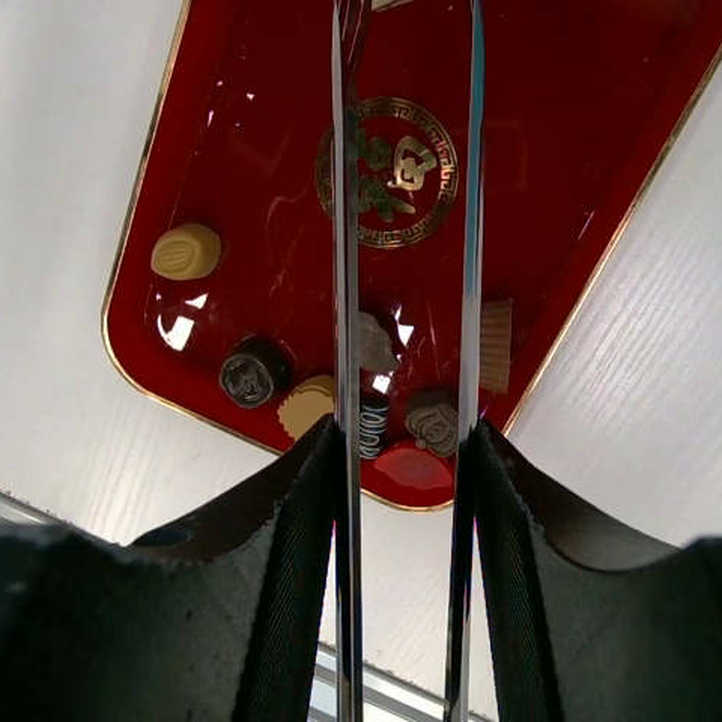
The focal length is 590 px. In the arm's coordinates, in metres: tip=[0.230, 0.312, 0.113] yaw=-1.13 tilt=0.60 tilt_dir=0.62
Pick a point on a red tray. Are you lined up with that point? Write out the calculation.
Red tray: pixel (596, 83)
Going straight down, the gripper lands at: (439, 338)
Error right in the image ~ 0.054 m
Error up in the image ~ 0.096 m
Image right, in the arm's axes = (cos(yaw), sin(yaw)) = (cos(-1.13), sin(-1.13)) = (0.427, -0.904)
Image up, in the arm's axes = (-sin(yaw), cos(yaw)) = (0.904, 0.427)
Move = error right * image right + error up * image up = 0.054 * (0.427, -0.904) + 0.096 * (0.904, 0.427) = (0.110, -0.008) m
Target = tip + move = (0.230, 0.312) + (0.110, -0.008) = (0.340, 0.304) m
Length of the move = sqrt(0.110**2 + (-0.008)**2) = 0.110 m
Lined up (within 0.02 m)? 0.110 >= 0.02, so no
